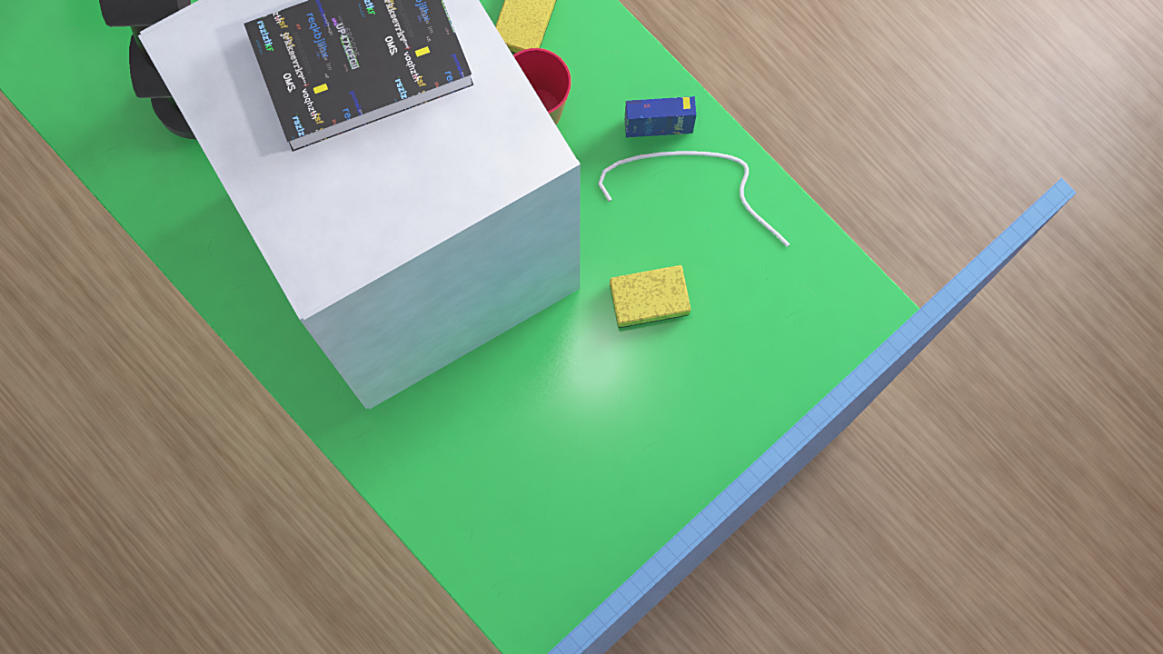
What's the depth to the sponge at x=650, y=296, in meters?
2.22 m
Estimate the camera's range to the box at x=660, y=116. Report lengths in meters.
2.22 m
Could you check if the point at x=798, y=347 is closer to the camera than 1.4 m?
nope
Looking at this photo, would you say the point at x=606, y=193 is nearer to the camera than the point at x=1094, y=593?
yep
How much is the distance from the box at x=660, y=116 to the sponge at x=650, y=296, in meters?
0.23 m
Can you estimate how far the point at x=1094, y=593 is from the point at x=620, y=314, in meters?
1.24 m
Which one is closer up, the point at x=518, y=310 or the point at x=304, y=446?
the point at x=518, y=310
